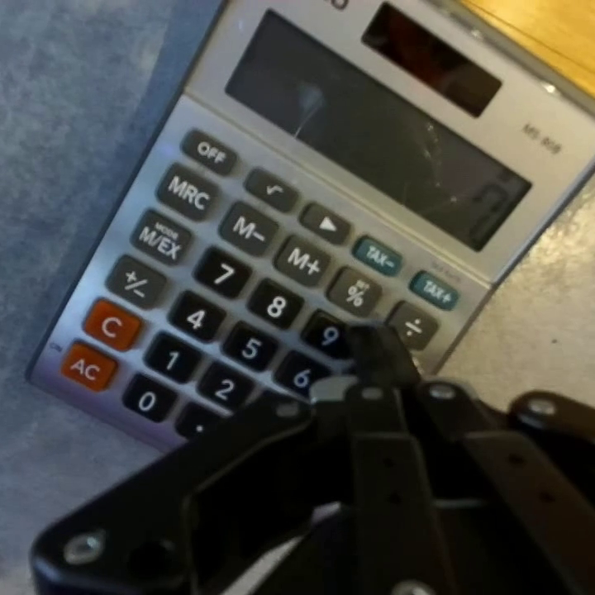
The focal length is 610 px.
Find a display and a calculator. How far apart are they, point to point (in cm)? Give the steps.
Display: at (296, 83), depth ~ 15.7 cm
Calculator: at (377, 147), depth ~ 16.2 cm
Offset in the image plane ~ 2.7 cm
Depth offset = 16.2 - 15.7 = 0.5 cm
Straight-line distance = sqrt(offset in the image plane**2 + depth offset**2) = sqrt(2.7**2 + 0.5**2) = 2.7 cm
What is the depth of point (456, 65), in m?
0.15
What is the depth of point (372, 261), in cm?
16.9
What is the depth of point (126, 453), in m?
0.19
